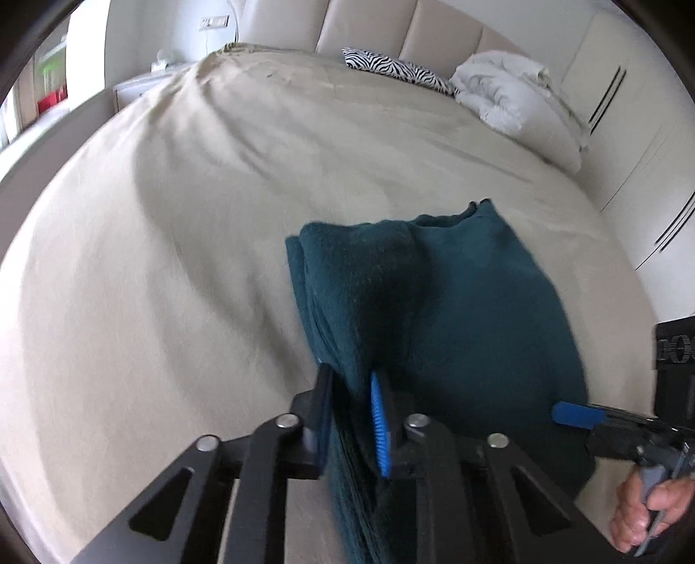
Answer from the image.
camera depth of the surface at x=262, y=219 - 16.7 cm
depth order the surface at x=237, y=169 vs the surface at x=190, y=257 - farther - the surface at x=237, y=169
camera-to-surface at x=293, y=91 distance - 35.7 cm
